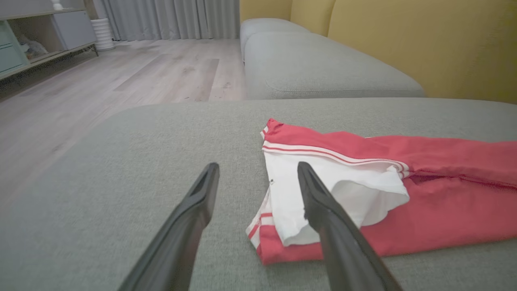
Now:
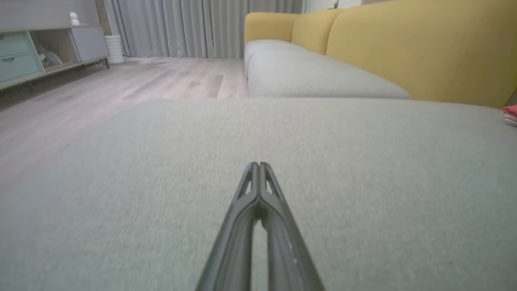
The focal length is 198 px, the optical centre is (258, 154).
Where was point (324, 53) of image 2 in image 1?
[325, 34]
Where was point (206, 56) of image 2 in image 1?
[200, 37]
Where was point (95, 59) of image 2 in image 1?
[82, 46]
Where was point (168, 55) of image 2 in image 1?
[159, 37]
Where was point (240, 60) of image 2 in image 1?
[236, 40]
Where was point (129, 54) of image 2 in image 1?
[119, 38]
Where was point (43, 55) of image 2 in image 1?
[26, 45]
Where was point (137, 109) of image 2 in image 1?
[115, 125]
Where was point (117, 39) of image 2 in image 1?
[104, 22]
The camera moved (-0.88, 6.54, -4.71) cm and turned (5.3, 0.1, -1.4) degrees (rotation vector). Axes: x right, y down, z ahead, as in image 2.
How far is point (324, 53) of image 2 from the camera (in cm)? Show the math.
In image 1: (325, 34)
Lens distortion: small
Without the rotation = (325, 34) rotated by (-5.3, -0.1, 1.4) degrees = (324, 59)
Disparity in y = 59 - 53 = 6 px, too small to triangulate
Depth by eye ≈ 156.9 cm
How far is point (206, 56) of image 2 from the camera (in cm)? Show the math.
In image 1: (200, 37)
Lens distortion: small
Without the rotation = (200, 37) rotated by (-5.3, -0.1, 1.4) degrees = (205, 59)
Disparity in y = 59 - 56 = 3 px, too small to triangulate
Depth by eye ≈ 331.7 cm
